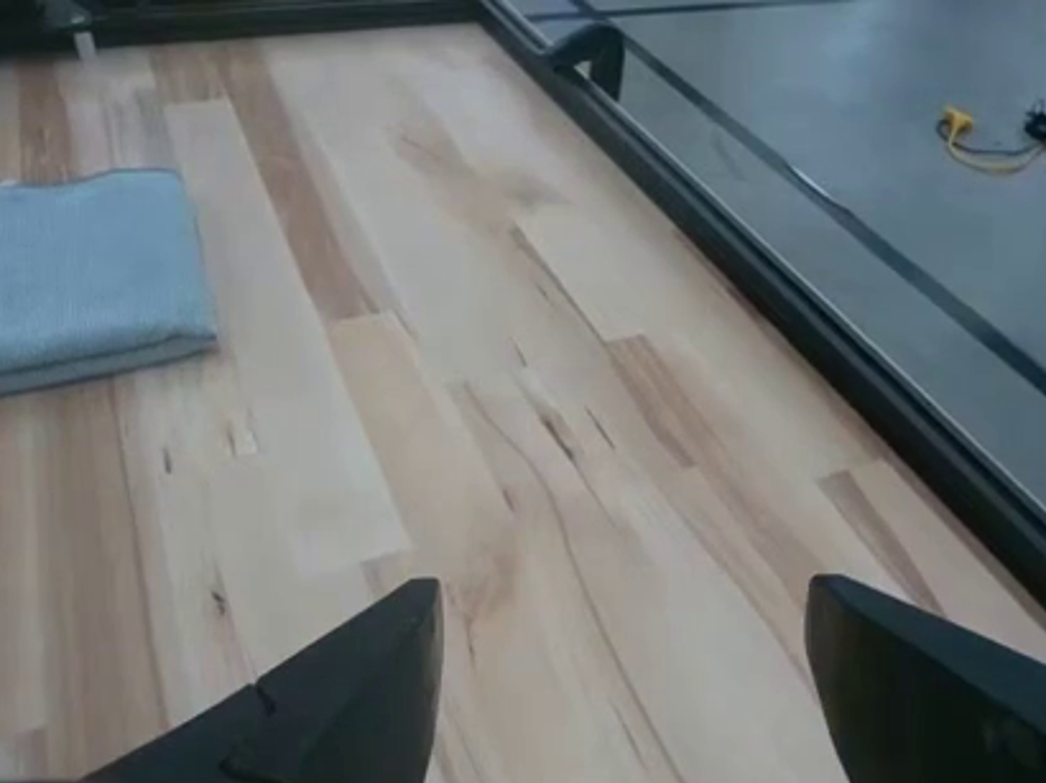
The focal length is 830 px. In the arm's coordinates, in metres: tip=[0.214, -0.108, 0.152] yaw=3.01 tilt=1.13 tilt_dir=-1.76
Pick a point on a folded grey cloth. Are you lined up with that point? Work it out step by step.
Folded grey cloth: at (19, 281)
Spot straight below the gripper: below the picture
Error right in the picture ≈ -0.241 m
Error up in the picture ≈ 0.270 m
Picture right, in the arm's axes = (cos(yaw), sin(yaw)) = (cos(3.01), sin(3.01)) = (-0.991, 0.131)
Picture up, in the arm's axes = (-sin(yaw), cos(yaw)) = (-0.131, -0.991)
Move = error right · picture right + error up · picture up = -0.241 · (-0.991, 0.131) + 0.270 · (-0.131, -0.991) = (0.203, -0.299) m
Goal = tip + move = (0.214, -0.108) + (0.203, -0.299) = (0.417, -0.407) m
Length of the move = √(0.203² + (-0.299)²) = 0.361 m
Lined up (within 0.02 m)? 0.361 ≥ 0.02, so no
